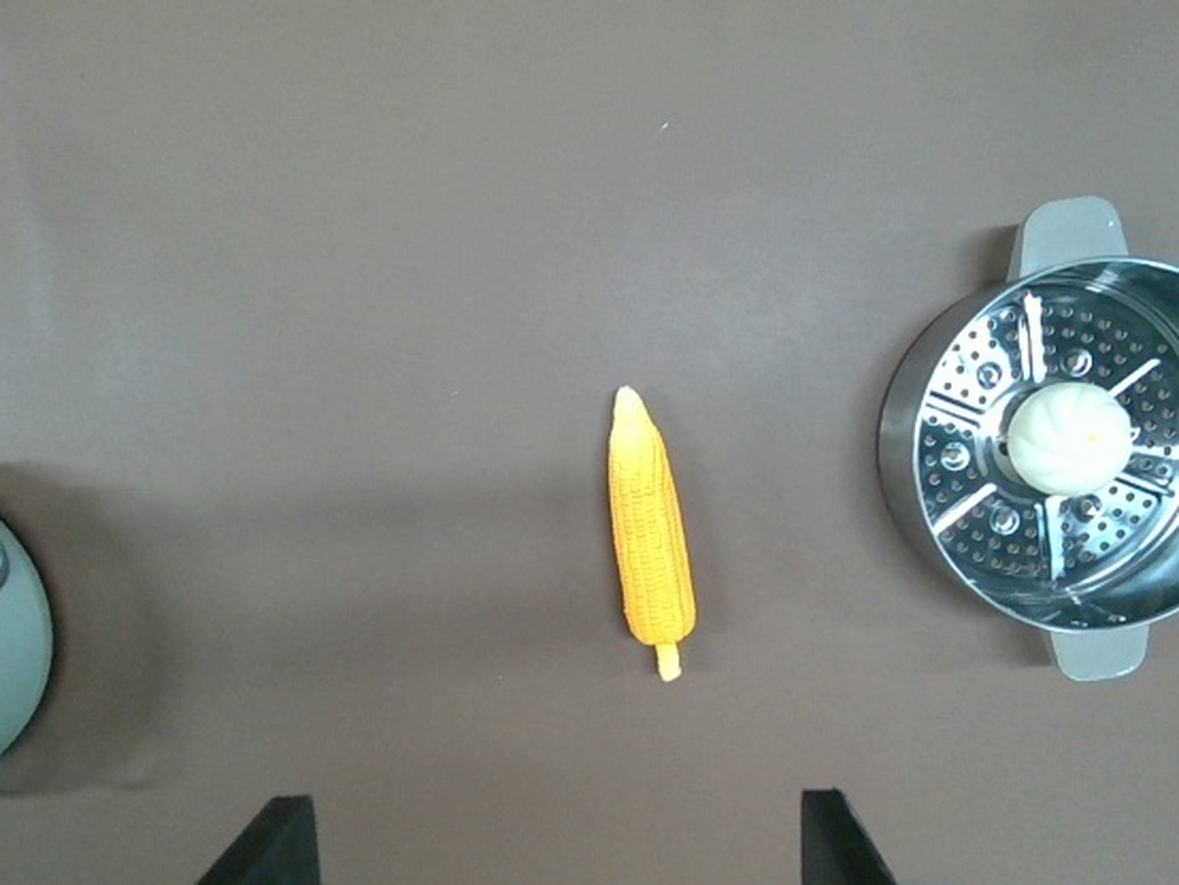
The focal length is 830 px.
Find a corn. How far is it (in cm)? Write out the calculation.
Pixel: (645, 518)
Endpoints: (625, 387), (671, 679)
Apparent size = sqrt((671 - 625)^2 + (679 - 387)^2) = 296 px
True size ≈ 20.9 cm
Depth = focal length * true size / apparent size = 830 * 20.9 / 296 = 58.6 cm
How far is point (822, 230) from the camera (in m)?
0.568
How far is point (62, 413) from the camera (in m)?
0.602
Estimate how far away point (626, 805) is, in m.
0.631
